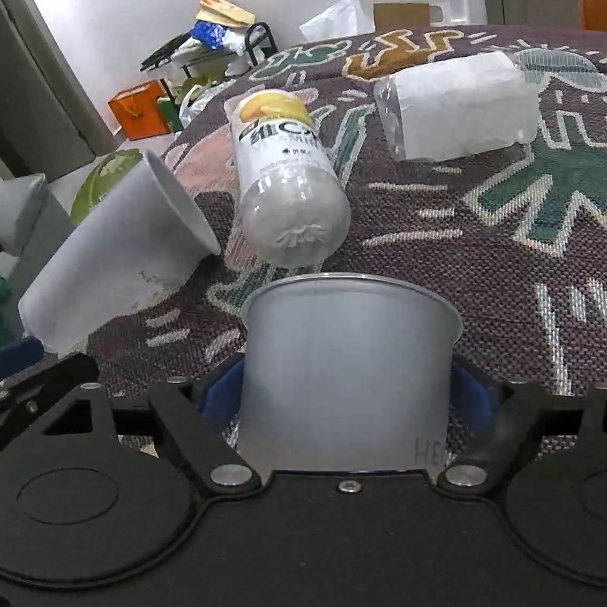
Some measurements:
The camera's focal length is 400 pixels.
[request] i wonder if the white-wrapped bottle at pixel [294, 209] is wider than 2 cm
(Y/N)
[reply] Y
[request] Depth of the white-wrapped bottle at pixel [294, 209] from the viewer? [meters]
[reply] 0.205 m
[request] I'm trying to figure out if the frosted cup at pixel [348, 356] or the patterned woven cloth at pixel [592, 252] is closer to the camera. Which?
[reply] the frosted cup
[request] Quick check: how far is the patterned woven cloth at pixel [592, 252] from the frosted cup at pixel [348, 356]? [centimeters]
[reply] 16.1 cm
